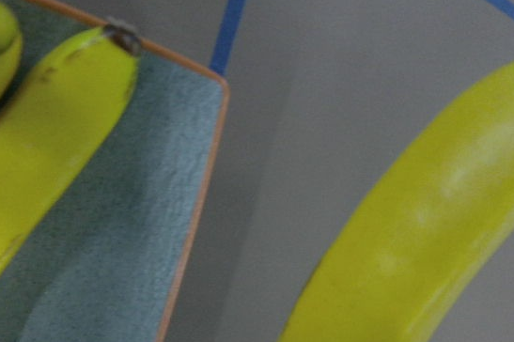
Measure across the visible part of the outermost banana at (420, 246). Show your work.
True size: about 3.1 cm
Opposite edges: (358, 206), (470, 279)
Size in pixels = sqrt((470 - 358)^2 + (279 - 206)^2) = 134 px
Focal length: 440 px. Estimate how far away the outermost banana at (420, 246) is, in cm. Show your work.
Distance from the camera = focal length * true size / size in pixels = 440 * 3.1 / 134 = 10.2 cm
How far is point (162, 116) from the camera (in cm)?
20.8
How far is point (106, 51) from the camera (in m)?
0.172
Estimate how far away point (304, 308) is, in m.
0.107
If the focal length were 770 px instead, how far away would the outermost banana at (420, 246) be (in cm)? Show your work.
Distance from the camera = focal length * true size / size in pixels = 770 * 3.1 / 134 = 17.8 cm
